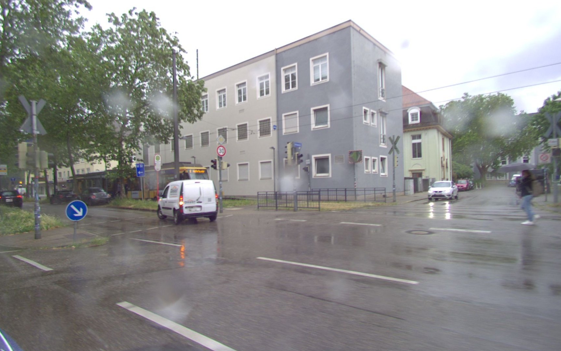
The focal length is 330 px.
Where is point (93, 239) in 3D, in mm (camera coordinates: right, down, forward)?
(-5669, 1875, 9604)

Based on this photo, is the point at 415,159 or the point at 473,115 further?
the point at 473,115

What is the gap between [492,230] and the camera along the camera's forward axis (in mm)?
9050

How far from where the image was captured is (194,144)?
122 feet

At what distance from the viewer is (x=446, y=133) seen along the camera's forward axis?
55454mm

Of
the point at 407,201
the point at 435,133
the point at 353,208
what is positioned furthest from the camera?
the point at 435,133

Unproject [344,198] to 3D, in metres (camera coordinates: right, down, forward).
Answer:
(4.88, 1.68, 25.07)

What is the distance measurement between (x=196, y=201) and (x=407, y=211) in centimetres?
953

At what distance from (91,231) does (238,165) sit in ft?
76.0

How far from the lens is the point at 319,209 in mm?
16899

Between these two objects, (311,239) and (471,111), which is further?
(471,111)

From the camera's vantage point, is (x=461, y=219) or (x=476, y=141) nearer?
(x=461, y=219)

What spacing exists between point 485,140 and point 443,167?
29.1 metres

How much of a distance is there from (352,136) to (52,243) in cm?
2012

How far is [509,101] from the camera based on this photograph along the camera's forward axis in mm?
72335

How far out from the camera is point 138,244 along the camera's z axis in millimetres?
22224

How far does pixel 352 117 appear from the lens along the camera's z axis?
975 inches

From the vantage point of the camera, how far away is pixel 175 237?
12.7 m

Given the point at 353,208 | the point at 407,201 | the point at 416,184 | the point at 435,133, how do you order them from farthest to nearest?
the point at 435,133, the point at 416,184, the point at 407,201, the point at 353,208

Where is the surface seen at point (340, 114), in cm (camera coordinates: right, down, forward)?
(455, -452, 2537)

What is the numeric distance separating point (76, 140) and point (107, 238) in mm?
28711

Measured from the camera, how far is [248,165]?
104ft

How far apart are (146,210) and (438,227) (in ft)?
56.6
